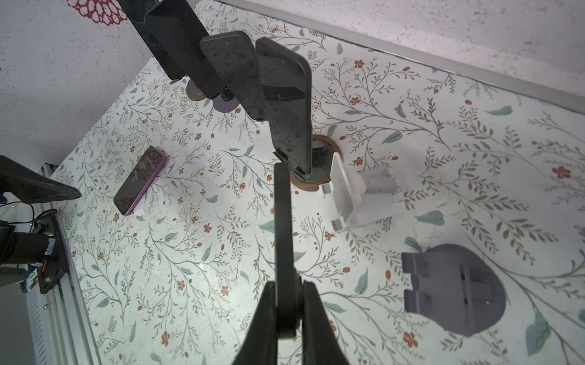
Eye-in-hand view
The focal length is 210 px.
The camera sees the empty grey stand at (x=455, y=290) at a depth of 164 mm.
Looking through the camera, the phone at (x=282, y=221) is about 92 mm away.
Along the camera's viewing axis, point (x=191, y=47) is 343 mm out.
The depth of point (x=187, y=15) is 318 mm.
